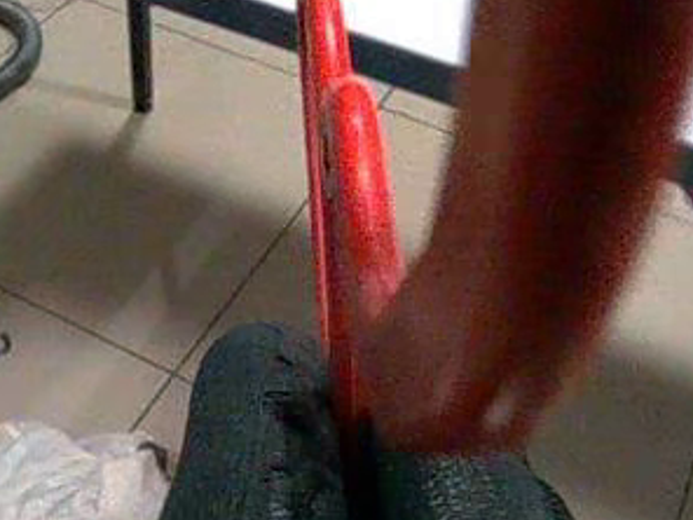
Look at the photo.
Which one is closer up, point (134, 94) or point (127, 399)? point (127, 399)
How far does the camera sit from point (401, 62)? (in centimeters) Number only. 32.6
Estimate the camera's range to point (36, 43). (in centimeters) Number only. 134.7
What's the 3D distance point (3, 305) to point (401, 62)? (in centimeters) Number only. 85.9
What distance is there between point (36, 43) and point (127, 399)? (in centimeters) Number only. 62.2
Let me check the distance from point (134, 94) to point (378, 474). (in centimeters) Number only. 127.6
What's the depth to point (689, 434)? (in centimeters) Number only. 101.0
